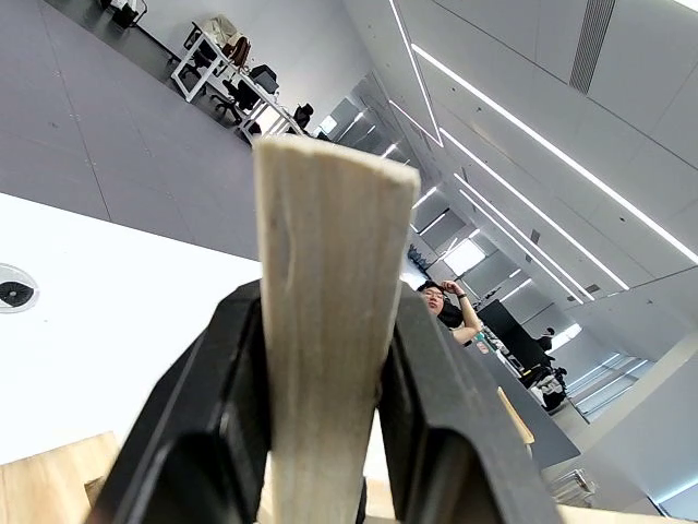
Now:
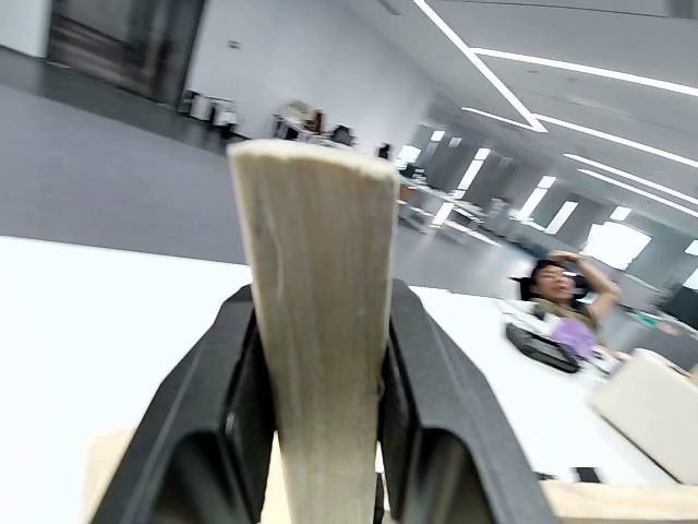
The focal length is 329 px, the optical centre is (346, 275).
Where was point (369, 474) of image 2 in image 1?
on the gripper
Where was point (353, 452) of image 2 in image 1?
moved
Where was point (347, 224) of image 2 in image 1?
moved
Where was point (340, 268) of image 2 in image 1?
moved
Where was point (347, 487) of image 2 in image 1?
moved
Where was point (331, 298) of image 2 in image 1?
moved
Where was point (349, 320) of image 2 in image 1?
moved
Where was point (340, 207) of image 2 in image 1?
moved
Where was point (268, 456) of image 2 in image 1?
on the gripper
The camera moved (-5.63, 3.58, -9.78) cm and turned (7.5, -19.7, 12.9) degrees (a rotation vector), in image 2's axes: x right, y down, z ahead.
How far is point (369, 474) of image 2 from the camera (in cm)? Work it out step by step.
In image 1: it moves with the camera, so can't triangulate
Depth by eye: about 7.8 cm
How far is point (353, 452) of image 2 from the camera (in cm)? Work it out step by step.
In image 1: it moved, so can't triangulate
Depth by eye: about 7.5 cm
